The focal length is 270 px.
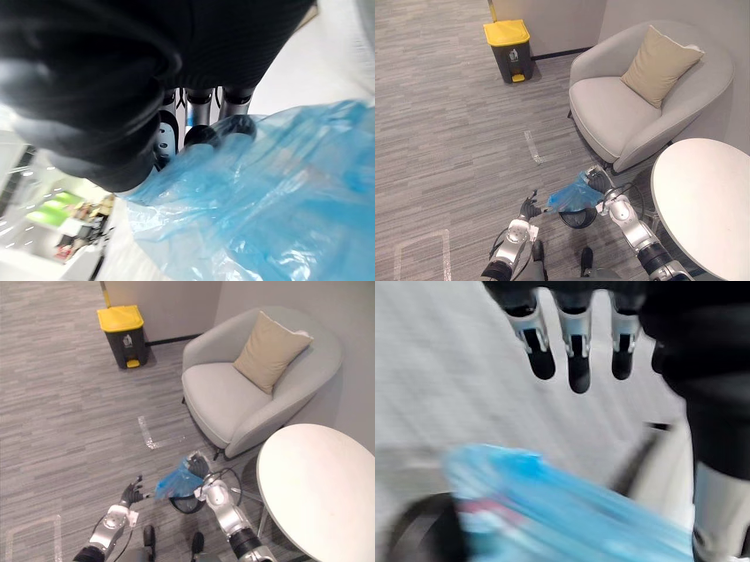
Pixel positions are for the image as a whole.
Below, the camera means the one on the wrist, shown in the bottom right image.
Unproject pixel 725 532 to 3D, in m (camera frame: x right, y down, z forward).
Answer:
(0.037, 0.026, 0.055)

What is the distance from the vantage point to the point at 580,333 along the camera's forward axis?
0.157 m

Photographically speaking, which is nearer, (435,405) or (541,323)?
(541,323)

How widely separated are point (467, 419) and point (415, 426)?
10.2cm

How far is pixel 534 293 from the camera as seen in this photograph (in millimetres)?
105

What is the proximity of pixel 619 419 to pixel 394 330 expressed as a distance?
2.328 ft

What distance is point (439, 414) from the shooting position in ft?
2.012

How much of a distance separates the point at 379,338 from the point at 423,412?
154 mm

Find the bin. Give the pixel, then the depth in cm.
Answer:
[419,554], 52.4 cm

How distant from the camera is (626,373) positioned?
0.192m

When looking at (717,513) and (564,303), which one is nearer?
(717,513)

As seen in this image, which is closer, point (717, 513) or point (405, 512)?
point (717, 513)

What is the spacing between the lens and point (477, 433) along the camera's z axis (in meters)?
0.662

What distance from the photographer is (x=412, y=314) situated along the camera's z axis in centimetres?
62.2

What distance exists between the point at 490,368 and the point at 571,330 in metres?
0.597

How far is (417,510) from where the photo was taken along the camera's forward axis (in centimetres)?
54.1

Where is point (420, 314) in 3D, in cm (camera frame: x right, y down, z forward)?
(-29.0, -22.4, 63.3)

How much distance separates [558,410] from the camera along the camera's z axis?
835 mm
